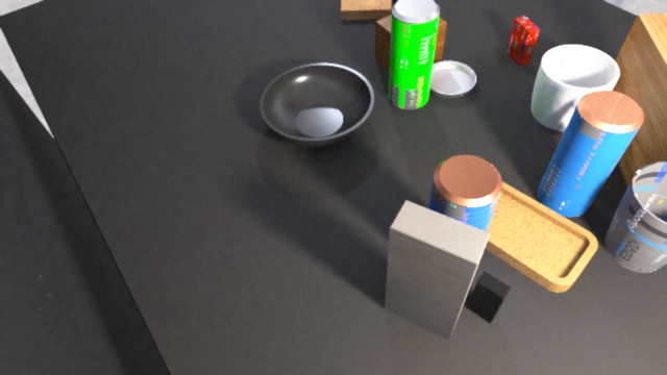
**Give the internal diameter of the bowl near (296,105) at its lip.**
13.4 cm

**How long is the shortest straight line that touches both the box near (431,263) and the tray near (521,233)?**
7.7 cm

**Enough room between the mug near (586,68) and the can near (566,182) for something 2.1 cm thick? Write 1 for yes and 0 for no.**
1

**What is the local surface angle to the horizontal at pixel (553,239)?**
0°

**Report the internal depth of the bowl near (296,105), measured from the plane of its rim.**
3.6 cm

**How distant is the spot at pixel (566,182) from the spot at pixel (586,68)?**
20.1 cm

